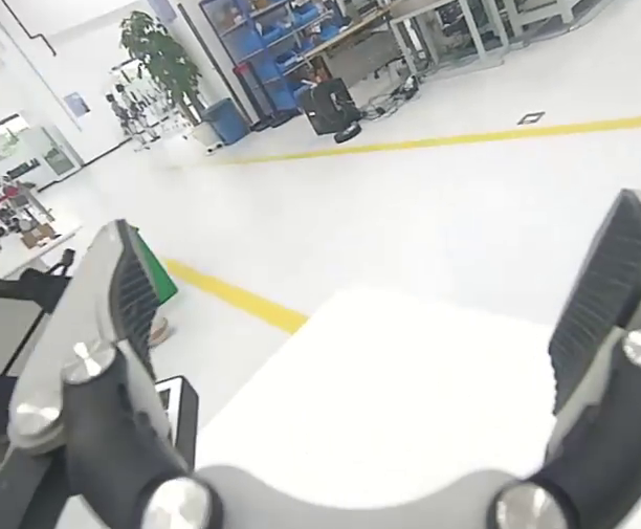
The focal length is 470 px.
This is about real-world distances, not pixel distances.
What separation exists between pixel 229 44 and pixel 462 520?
556.2 cm

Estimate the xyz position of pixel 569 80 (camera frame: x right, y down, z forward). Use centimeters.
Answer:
(150.4, -111.4, 253.5)

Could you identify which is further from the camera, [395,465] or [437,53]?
[437,53]

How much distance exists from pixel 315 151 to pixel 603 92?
2263mm

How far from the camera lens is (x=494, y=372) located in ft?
1.567

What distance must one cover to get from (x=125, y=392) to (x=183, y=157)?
6428 mm

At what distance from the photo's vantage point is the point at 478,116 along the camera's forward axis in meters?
2.794

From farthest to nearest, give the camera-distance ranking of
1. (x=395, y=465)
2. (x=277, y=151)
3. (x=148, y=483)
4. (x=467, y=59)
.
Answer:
(x=277, y=151) → (x=467, y=59) → (x=395, y=465) → (x=148, y=483)

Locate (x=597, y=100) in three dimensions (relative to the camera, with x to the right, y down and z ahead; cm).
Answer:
(144.7, -85.8, 219.4)

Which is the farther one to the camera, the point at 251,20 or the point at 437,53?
the point at 251,20

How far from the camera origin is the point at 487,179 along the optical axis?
2.144m

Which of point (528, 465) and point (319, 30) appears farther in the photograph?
point (319, 30)

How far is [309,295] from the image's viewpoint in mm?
2150

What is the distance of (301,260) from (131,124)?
5211mm

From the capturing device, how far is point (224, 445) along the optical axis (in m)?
0.600

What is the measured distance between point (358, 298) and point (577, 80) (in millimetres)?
2564

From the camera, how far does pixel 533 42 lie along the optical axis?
3387 mm

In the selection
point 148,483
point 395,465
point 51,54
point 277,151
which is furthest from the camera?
point 51,54

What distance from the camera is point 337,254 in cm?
232.3

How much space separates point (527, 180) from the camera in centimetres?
197.4

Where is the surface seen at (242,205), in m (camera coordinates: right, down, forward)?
(-0.580, -0.486, 3.624)

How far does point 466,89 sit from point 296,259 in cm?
195.1

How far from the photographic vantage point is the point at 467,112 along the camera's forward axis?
292.8 centimetres
